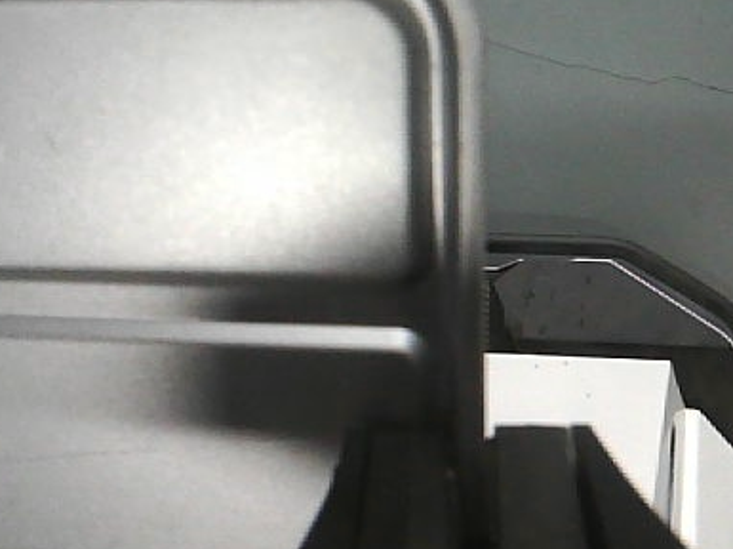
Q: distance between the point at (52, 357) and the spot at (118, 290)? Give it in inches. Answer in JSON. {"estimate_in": 0.6}
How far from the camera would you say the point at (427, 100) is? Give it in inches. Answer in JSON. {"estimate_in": 4.8}
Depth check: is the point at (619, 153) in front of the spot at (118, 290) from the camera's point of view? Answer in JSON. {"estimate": false}
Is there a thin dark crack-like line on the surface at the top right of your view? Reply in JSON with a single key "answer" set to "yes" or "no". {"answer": "yes"}
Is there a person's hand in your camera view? No, there is no hand in view.
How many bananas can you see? There are zero bananas in view.
